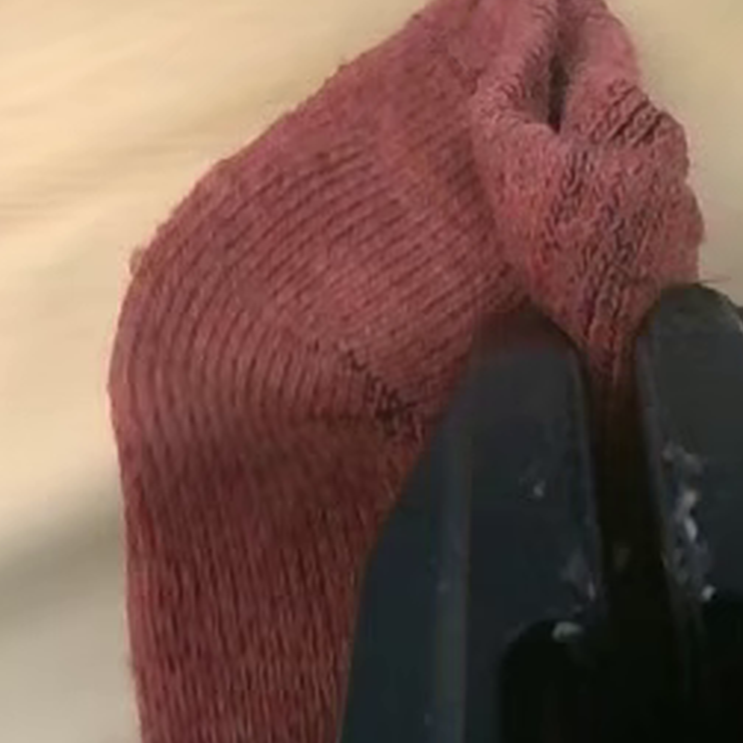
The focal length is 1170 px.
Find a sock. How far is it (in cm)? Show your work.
Position in the image: (482, 169)
Edges: (135, 678), (599, 3)
Apparent size = sqrt((599 - 135)^2 + (678 - 3)^2) = 819 px
True size ≈ 7.7 cm
Depth = focal length * true size / apparent size = 1170 * 7.7 / 819 = 11.0 cm
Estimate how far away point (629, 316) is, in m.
0.090
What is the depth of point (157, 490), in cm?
10.0
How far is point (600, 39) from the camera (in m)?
0.117
